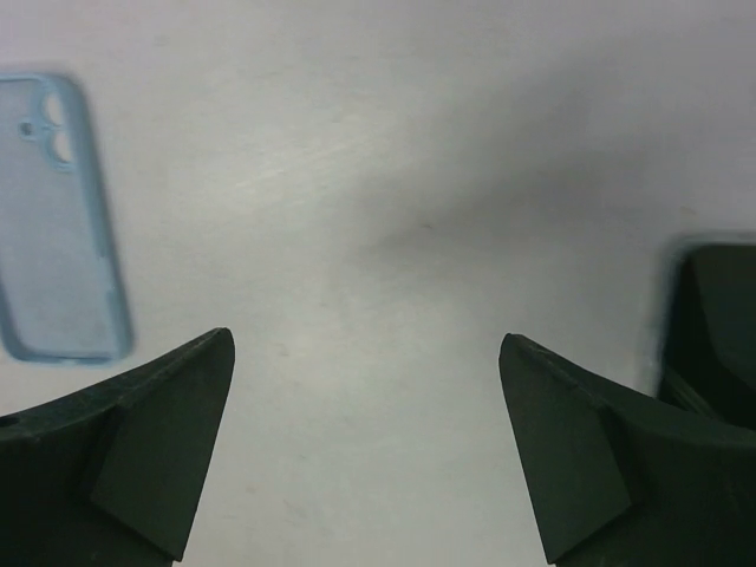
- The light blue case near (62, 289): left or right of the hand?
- The light blue case near (62, 289)? left.
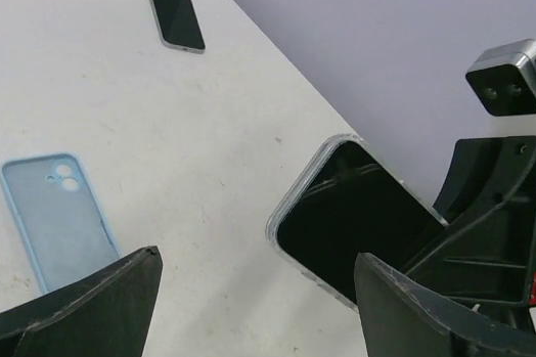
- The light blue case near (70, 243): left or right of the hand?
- The light blue case near (70, 243)? left.
